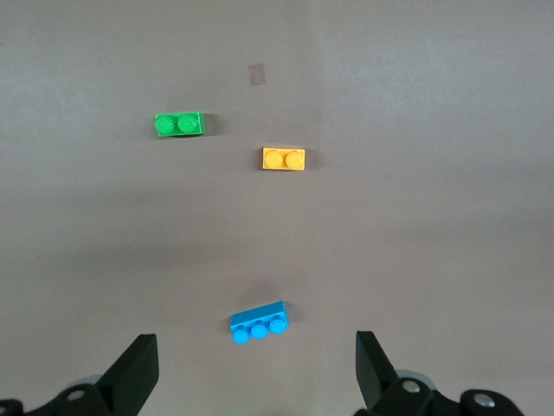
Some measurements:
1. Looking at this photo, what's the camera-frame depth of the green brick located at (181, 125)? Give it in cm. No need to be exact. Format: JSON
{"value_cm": 47}
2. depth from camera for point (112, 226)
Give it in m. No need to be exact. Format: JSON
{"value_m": 0.55}
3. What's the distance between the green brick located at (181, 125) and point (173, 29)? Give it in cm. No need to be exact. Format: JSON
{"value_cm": 15}
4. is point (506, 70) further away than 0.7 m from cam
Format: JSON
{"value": false}
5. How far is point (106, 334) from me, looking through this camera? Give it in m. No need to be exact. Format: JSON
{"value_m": 0.60}
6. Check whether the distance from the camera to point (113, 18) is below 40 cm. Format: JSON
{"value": false}
